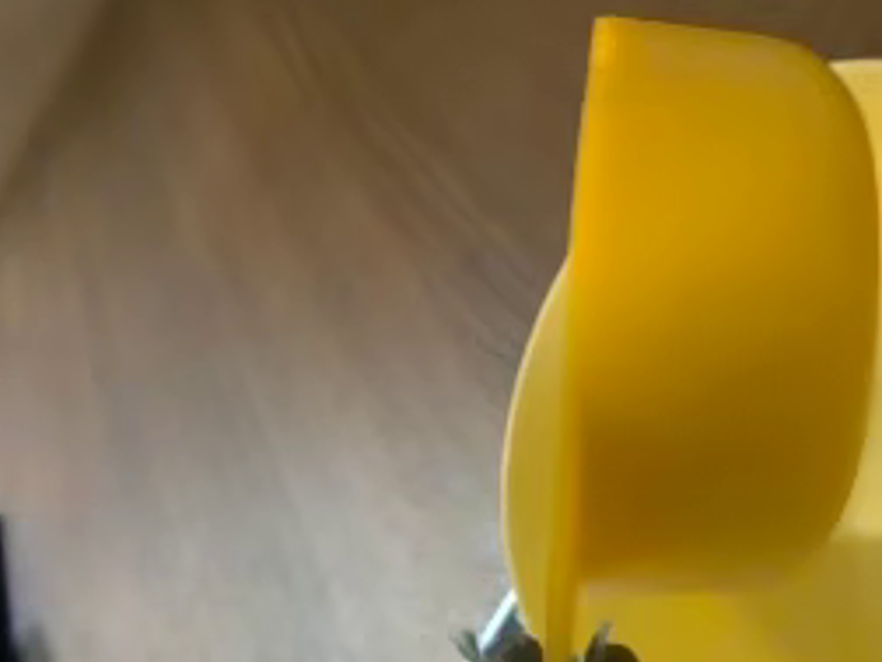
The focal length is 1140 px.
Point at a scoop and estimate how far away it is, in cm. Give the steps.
Location: (722, 183)
Edges: (698, 587), (744, 36)
Size in pixels = sqrt((744 - 698)**2 + (587 - 36)**2) = 553 px
Physical size ~ 5.6 cm
Depth = focal length * physical size / size in pixels = 1140 * 5.6 / 553 = 11.5 cm
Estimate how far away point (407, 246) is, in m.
0.44
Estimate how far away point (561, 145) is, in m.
0.39
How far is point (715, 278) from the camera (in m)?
0.10
